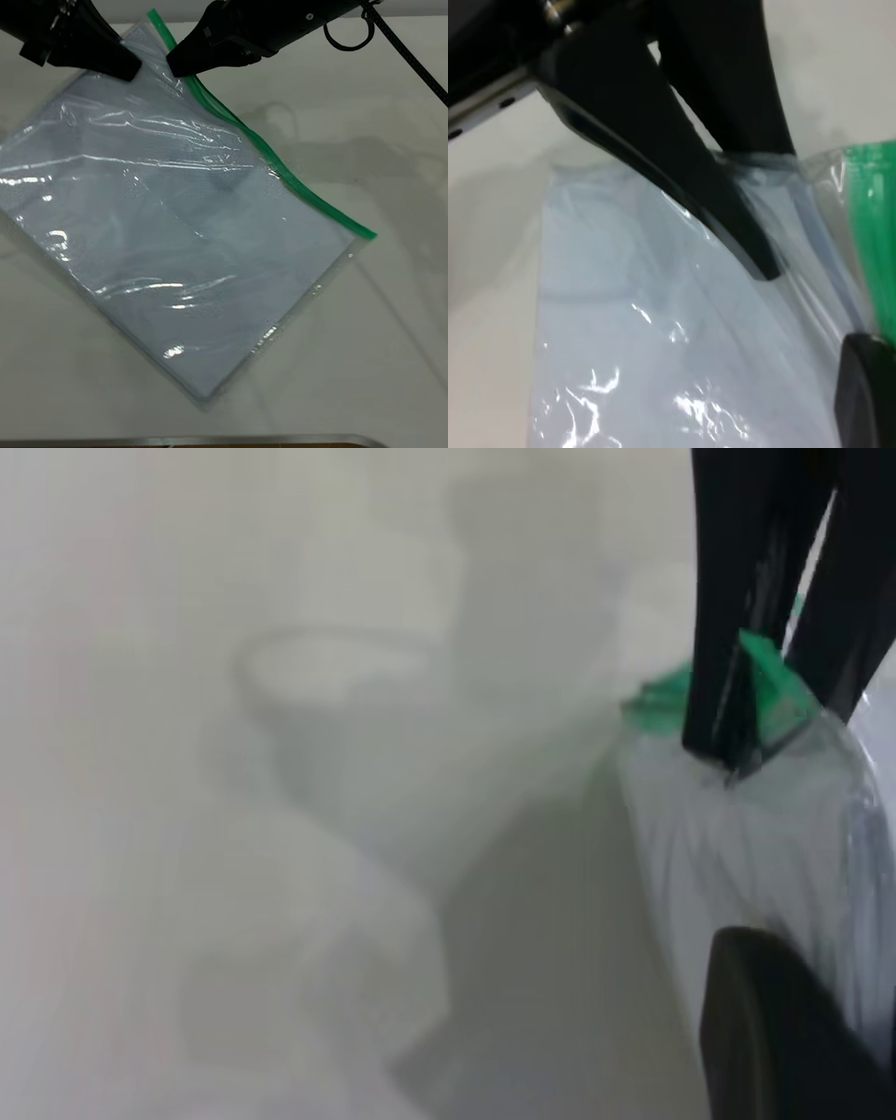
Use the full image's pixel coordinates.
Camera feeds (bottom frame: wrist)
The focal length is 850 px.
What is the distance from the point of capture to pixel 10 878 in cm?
24.9

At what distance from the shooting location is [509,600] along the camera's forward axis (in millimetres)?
337

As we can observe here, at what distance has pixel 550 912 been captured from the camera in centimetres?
26.7

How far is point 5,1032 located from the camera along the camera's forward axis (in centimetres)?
22.7

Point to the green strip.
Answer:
[765,685]
